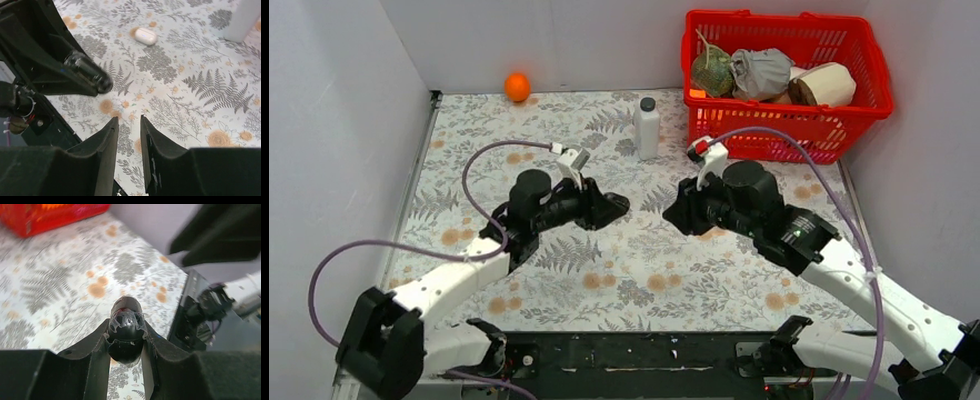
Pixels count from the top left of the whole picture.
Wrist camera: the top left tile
the black case near 89,77 width	2.3cm.
the black case near 89,77 length	6.6cm.
estimated width of the white case near 145,35	4.0cm.
